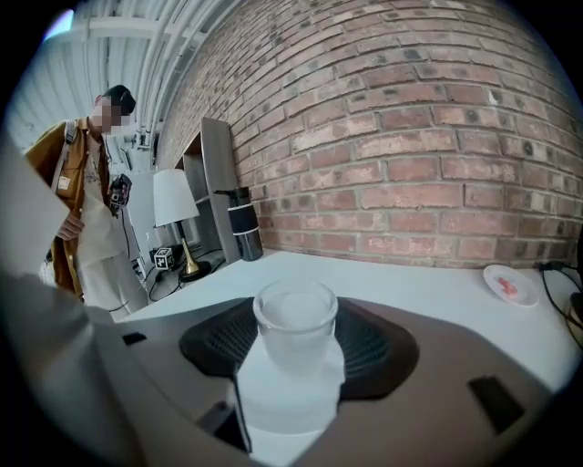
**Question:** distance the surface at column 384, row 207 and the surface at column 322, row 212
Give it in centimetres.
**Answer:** 16.4 centimetres

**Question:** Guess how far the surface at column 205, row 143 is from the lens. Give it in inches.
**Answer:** 16.5 inches

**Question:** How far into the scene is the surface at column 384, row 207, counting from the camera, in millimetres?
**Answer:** 284 millimetres

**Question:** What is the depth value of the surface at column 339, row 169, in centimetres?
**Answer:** 31.8 centimetres

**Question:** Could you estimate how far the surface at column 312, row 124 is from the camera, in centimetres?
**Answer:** 31.5 centimetres

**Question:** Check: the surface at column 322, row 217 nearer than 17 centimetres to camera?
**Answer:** no

